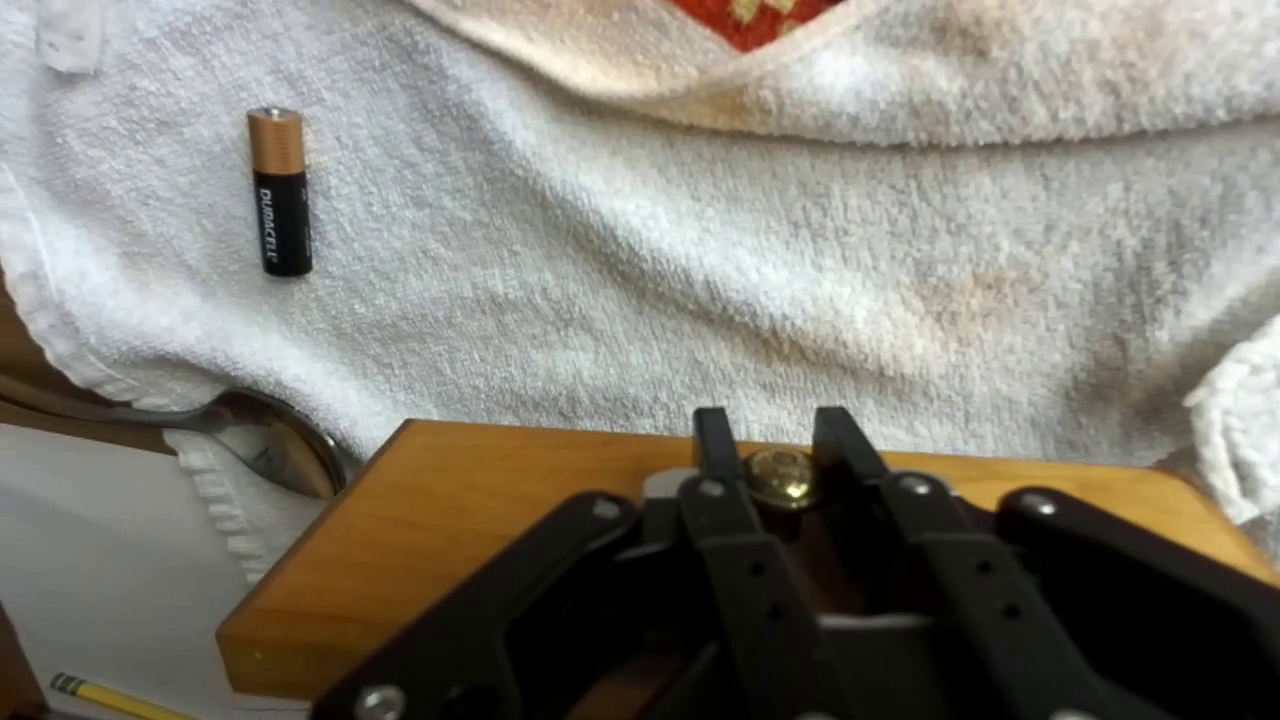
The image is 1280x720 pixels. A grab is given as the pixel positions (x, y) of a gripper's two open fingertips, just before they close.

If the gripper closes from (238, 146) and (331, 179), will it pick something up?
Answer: Yes

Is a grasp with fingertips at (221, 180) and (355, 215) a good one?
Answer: Yes

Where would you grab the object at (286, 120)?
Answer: [[234, 181], [341, 205]]

